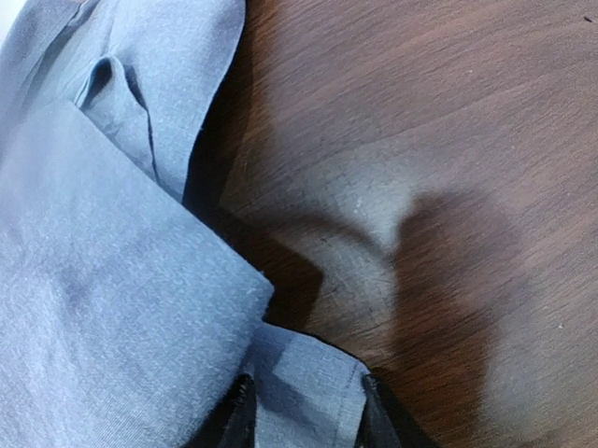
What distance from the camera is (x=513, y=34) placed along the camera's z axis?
0.272ft

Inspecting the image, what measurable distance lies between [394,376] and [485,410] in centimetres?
3.4

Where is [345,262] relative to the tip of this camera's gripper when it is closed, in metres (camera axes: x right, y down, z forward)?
(0.012, -0.042, 0.007)

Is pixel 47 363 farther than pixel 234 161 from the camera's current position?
No

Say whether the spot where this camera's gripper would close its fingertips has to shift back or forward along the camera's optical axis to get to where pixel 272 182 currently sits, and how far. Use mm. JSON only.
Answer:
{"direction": "forward", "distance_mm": 19}

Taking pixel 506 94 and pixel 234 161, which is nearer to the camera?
pixel 506 94

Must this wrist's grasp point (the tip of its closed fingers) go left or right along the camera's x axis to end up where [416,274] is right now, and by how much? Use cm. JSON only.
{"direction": "right", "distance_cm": 3.3}

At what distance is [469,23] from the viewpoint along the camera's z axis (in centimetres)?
8.9

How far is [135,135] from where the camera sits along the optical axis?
105 millimetres

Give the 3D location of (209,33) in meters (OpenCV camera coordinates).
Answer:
(-0.035, -0.070, 0.099)

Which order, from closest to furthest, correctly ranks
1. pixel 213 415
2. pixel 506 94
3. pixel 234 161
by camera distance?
1. pixel 213 415
2. pixel 506 94
3. pixel 234 161

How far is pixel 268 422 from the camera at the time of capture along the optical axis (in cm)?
8.8

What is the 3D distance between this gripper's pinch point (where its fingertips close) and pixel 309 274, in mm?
39

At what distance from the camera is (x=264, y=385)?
0.090m

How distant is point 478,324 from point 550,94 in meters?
0.080

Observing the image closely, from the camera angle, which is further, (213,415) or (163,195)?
(163,195)

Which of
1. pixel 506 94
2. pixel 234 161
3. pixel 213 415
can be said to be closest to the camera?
pixel 213 415

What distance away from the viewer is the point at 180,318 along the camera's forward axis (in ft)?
0.238

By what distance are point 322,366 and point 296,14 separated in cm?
13.5

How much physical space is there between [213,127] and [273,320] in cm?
8.0

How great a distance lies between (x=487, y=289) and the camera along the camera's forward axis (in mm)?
83

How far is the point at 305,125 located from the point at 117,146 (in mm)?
72

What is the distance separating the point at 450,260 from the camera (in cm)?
8.8

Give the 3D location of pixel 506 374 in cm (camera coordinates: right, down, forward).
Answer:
(6.4, 4.8, 7.7)

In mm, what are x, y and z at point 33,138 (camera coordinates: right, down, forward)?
(-133, -41, 112)

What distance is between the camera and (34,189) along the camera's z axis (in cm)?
9.9
